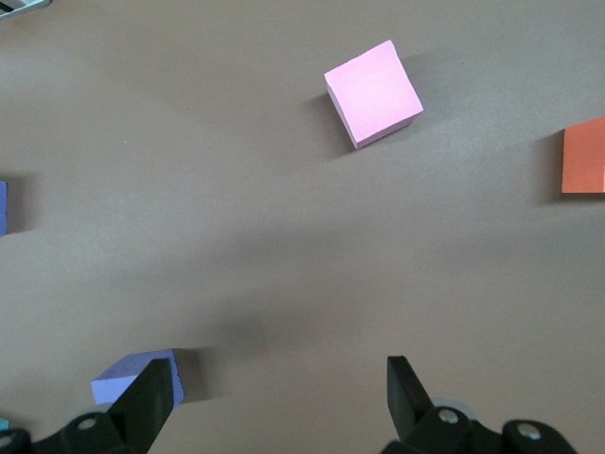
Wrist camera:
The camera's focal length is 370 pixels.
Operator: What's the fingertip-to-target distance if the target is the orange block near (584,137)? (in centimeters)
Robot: About 31.1 cm.
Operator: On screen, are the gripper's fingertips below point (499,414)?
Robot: No.
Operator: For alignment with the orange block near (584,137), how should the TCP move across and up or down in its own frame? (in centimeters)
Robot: Right 24.5 cm, up 11.9 cm.
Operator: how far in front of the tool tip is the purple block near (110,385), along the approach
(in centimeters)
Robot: About 18.0 cm.
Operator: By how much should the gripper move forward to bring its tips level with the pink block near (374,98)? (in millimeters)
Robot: About 149 mm.
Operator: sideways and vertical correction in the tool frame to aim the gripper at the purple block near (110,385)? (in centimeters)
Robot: Left 17.8 cm, down 11.5 cm.
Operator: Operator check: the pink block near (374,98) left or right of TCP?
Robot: Right.
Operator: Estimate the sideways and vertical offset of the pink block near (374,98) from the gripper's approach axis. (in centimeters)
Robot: Right 6.9 cm, up 14.8 cm.
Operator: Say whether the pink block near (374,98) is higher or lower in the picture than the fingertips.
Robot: Higher.
